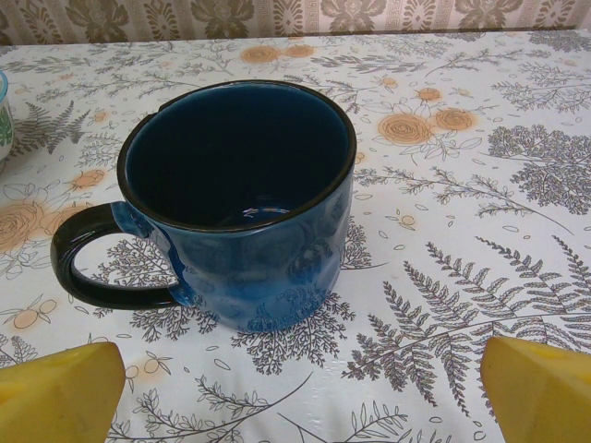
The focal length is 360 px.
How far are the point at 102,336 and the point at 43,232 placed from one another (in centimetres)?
9.3

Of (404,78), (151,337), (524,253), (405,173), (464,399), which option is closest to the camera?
(464,399)

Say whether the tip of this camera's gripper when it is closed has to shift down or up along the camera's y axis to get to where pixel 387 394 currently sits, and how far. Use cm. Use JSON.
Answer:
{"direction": "down", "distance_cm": 3.9}

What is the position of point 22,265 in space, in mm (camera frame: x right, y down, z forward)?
(-161, 26, 208)

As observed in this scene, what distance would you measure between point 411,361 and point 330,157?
0.10 meters

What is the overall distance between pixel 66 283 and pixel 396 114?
252mm

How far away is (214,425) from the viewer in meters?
0.15

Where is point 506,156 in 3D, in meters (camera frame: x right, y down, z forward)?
(0.146, -0.045, 0.250)

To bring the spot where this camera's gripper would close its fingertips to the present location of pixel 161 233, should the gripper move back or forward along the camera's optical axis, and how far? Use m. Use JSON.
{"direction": "forward", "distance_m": 0.022}

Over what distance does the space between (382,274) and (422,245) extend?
0.03 meters

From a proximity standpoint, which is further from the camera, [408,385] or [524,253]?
[524,253]

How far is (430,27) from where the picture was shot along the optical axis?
0.40 m

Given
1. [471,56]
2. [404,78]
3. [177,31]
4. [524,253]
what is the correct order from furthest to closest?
[177,31], [471,56], [404,78], [524,253]

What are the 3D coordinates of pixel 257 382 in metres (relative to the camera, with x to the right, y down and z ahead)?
(-0.018, 0.072, 0.160)

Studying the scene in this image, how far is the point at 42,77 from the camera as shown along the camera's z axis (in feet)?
1.17

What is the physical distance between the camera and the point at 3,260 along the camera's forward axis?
21.0 cm

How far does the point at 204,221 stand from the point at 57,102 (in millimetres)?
241

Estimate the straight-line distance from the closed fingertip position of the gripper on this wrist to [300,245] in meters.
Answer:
0.04

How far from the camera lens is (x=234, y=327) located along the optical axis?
17.0 cm

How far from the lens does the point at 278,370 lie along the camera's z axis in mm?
163

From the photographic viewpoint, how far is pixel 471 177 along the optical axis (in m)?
0.24

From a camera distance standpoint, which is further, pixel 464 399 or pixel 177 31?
pixel 177 31

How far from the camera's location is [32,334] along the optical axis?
0.18 meters

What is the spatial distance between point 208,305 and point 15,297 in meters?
0.12

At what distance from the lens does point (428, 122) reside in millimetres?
280

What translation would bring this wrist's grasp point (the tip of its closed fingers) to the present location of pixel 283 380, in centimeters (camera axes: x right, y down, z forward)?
(-0.8, 3.5, 6.7)
